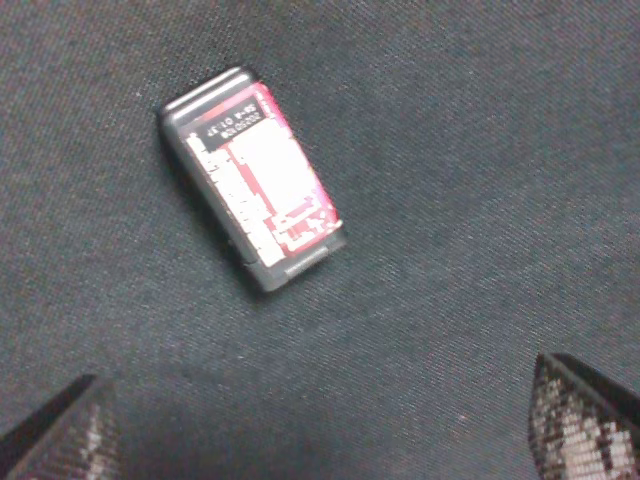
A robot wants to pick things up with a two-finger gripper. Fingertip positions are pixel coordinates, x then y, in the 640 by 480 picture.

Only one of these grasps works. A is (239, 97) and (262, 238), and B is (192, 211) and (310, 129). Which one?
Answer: B

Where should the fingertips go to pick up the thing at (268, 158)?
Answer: [[184, 207], [318, 129]]

